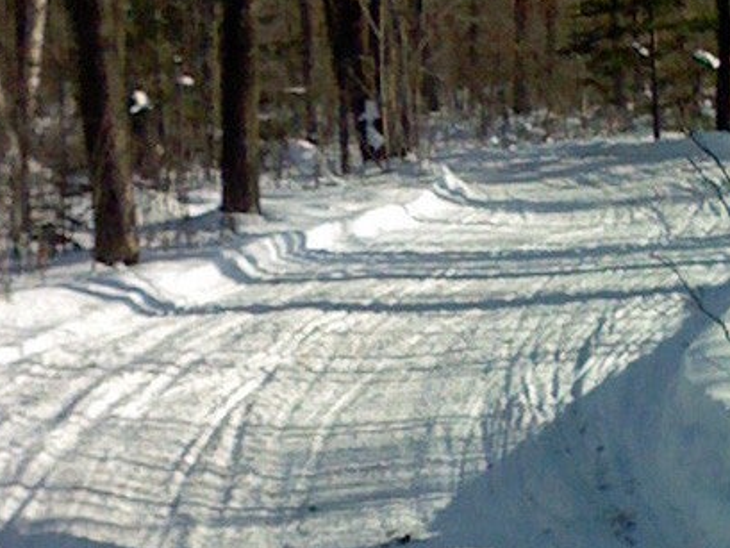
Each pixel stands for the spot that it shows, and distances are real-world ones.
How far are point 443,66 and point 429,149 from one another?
54.5 feet

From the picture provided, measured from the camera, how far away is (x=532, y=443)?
749 centimetres

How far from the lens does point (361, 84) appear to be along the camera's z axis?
90.0 ft

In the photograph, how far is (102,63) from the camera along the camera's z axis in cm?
1382

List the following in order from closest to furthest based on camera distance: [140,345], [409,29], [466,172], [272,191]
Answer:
[140,345] → [272,191] → [466,172] → [409,29]

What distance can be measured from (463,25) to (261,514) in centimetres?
4112

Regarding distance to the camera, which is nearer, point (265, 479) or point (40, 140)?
point (265, 479)

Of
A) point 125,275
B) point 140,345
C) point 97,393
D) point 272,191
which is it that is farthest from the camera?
point 272,191

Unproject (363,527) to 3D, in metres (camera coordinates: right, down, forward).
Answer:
(-0.01, 1.12, 6.32)

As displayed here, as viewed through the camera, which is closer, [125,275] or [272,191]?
[125,275]

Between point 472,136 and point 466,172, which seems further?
point 472,136

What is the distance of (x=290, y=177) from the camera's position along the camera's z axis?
26.3 metres

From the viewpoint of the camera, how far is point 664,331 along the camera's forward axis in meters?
10.1

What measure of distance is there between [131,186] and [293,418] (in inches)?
250

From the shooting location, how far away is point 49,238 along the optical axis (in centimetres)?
1547

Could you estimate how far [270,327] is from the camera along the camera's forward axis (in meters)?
11.2

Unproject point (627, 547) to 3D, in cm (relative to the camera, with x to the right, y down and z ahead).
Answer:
(108, 112, 588)

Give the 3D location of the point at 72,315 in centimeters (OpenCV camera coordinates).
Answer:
(-240, 34, 1166)

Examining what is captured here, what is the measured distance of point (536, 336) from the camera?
34.2 feet

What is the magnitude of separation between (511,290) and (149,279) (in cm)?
333

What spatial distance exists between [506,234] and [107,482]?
1111 centimetres

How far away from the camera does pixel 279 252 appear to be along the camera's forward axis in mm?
15953

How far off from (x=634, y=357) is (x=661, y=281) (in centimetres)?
371
